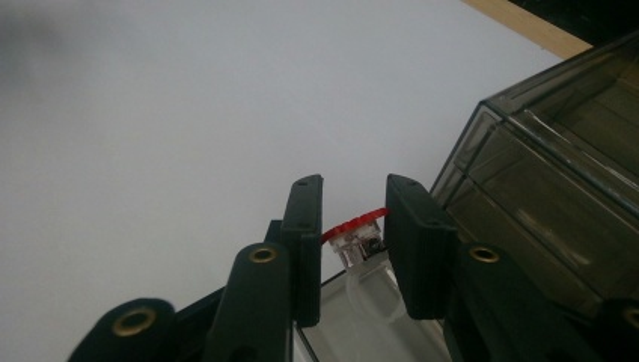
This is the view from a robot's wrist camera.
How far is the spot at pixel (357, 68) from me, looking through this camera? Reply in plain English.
0.299 metres or so.
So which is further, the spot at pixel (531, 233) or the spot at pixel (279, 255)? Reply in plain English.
Farther: the spot at pixel (531, 233)
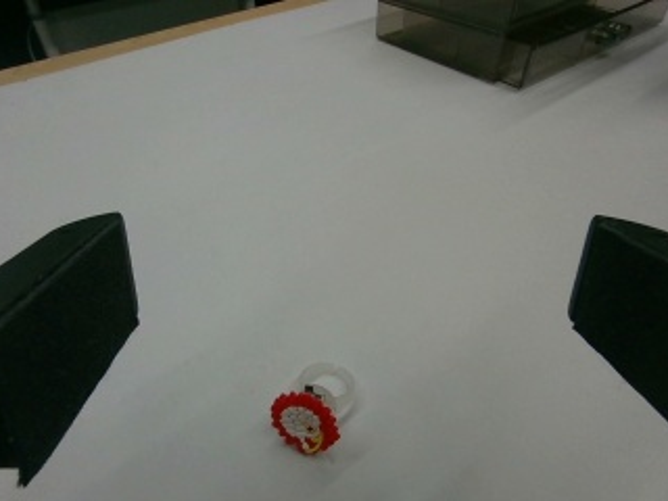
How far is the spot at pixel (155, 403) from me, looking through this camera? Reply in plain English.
0.166 metres or so.
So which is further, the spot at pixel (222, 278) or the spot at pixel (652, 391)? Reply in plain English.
Farther: the spot at pixel (222, 278)
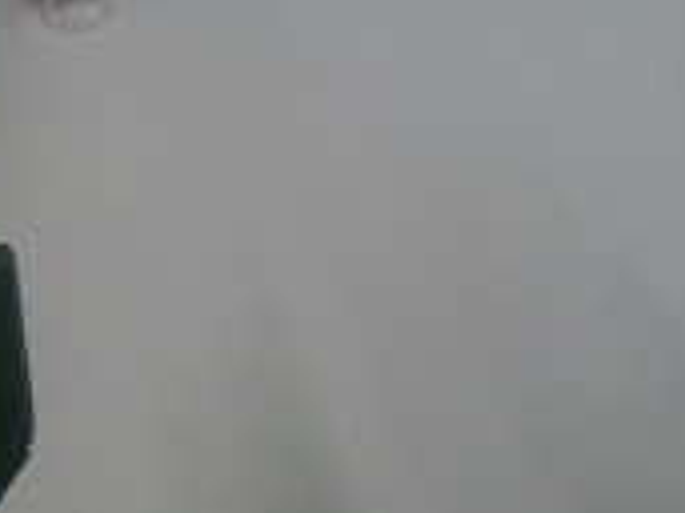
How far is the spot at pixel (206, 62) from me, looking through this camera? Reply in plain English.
0.285 metres or so.
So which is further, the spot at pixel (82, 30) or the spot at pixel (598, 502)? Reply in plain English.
Farther: the spot at pixel (82, 30)
